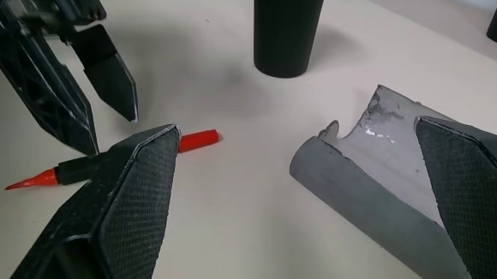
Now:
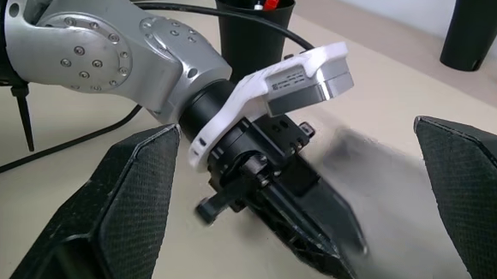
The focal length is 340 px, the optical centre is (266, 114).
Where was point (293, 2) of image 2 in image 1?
out of view
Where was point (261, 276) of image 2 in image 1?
[292, 249]
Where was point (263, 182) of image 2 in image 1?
moved
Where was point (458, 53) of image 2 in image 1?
out of view
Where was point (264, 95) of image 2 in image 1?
moved
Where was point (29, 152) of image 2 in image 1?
hidden
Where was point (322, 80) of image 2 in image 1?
moved
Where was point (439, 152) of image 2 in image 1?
on the gripper
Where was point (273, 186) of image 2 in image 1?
moved
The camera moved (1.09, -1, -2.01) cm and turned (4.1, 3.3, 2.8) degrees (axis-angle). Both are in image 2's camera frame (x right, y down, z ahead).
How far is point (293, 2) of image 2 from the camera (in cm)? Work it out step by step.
Match in image 1: out of view, so can't triangulate
Depth ≈ 34.5 cm
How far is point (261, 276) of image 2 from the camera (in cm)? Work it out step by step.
Match in image 1: (292, 249)
Lens distortion: small
Without the rotation = (292, 249) rotated by (-4.1, -3.3, -2.8) degrees = (280, 277)
Shift in x = 280 - 261 = 19 px
Pixels from centre = 280 - 266 = 14 px
Depth = (focal length × move right - pixels from centre × move ahead) / shift = (340 × 1.09 - 14 × (-2.01)) / 19 = (370.6 - (-28.14)) / 19 = 398.74 / 19 = 21.0 cm
